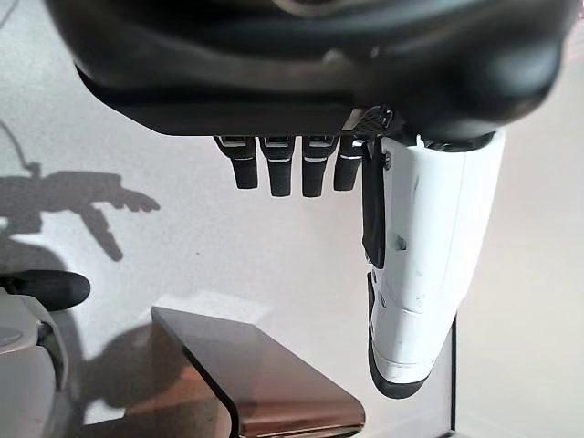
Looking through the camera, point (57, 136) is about 0.520 metres away.
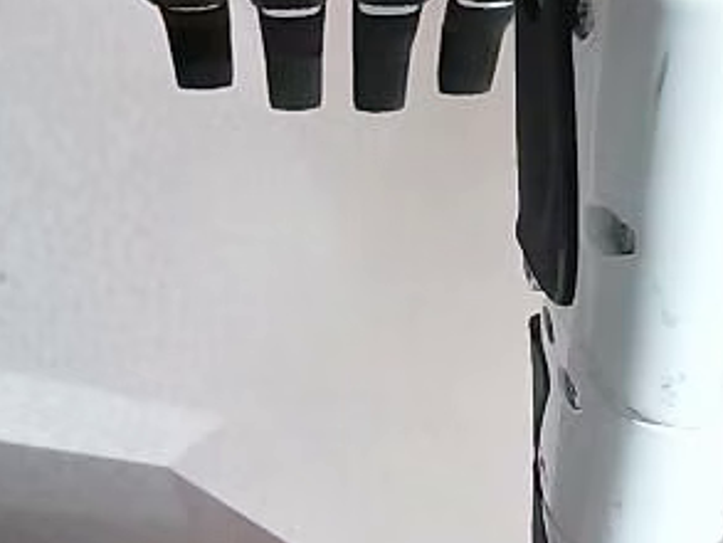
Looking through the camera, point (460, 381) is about 1.075 metres away.
